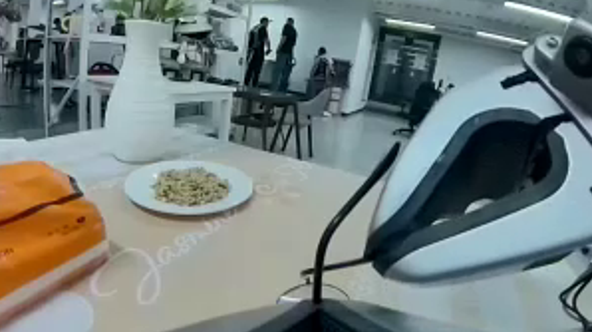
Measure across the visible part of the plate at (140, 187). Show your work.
Physical size: about 15.2 cm
Edge pixels: (124, 187), (253, 187)
Size in pixels = 253 - 124 = 129 px
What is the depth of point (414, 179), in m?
0.12
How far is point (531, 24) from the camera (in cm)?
442.0
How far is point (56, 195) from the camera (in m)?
0.17
